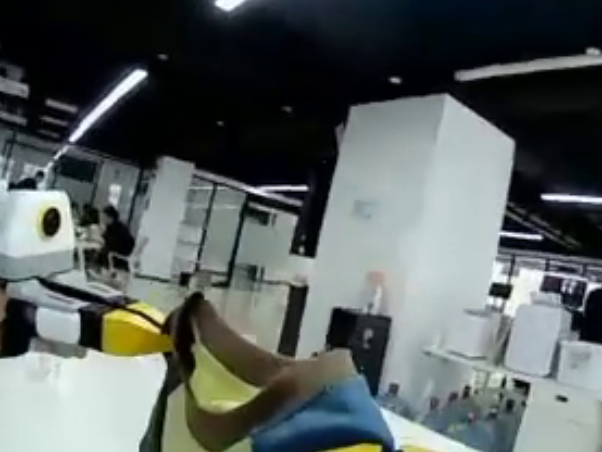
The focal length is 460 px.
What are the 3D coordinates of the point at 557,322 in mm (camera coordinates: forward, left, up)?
(2061, -1301, -506)

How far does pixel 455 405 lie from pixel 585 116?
7.536 feet

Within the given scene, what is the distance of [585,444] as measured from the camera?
1.737 metres

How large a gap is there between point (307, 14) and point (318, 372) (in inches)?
122.00

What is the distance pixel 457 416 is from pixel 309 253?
174.5 centimetres

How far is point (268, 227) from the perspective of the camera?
5.841m

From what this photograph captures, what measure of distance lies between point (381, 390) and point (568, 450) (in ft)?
4.045

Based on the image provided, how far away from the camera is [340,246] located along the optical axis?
3.324 m

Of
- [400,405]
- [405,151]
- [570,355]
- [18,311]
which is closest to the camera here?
[18,311]

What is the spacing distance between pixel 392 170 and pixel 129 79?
9.904 ft

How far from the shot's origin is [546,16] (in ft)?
6.980

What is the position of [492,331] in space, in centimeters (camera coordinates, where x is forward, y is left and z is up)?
(245.9, -109.8, -62.2)

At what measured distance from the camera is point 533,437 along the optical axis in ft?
6.387

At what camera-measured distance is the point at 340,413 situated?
0.128 metres

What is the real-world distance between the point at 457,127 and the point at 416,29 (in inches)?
28.94

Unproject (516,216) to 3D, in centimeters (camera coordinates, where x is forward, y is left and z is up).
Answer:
(477.0, -240.6, 11.4)

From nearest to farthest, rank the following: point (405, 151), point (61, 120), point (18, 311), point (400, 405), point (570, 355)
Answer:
point (18, 311)
point (570, 355)
point (400, 405)
point (405, 151)
point (61, 120)

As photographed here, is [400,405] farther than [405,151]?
No

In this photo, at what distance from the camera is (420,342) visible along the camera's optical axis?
2.822 metres

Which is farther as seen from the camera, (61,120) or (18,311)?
(61,120)

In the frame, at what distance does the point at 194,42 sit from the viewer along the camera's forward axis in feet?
11.811

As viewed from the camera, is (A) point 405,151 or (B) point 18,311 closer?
(B) point 18,311

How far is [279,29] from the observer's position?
314.4 centimetres
